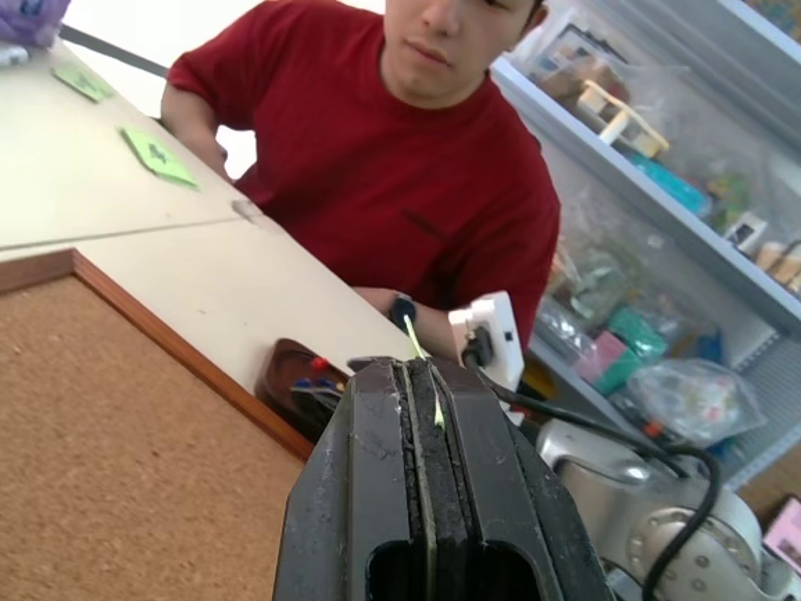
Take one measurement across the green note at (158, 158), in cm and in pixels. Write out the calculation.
Physical size ≈ 8.2 cm
Endpoints: (129, 129), (185, 185)
Size in the image = √((185 − 129)² + (185 − 129)²) = 79 px
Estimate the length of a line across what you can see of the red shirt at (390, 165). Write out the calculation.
Physical size ≈ 60.9 cm
Endpoints: (193, 51), (551, 258)
Size in the image = √((551 − 193)² + (258 − 51)²) = 414 px
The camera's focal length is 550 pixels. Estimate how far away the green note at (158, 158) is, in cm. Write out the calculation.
Distance from the camera = focal length × physical size ÷ size in the image = 550 × 8.2 ÷ 79 = 57.1 cm
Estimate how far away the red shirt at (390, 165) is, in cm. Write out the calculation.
Distance from the camera = focal length × physical size ÷ size in the image = 550 × 60.9 ÷ 414 = 80.9 cm
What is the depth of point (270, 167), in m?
0.78
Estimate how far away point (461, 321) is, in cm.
31.7
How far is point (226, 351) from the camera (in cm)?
37.3
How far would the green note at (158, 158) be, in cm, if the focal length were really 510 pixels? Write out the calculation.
Distance from the camera = focal length × physical size ÷ size in the image = 510 × 8.2 ÷ 79 = 52.9 cm
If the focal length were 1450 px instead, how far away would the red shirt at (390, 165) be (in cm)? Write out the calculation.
Distance from the camera = focal length × physical size ÷ size in the image = 1450 × 60.9 ÷ 414 = 213.3 cm
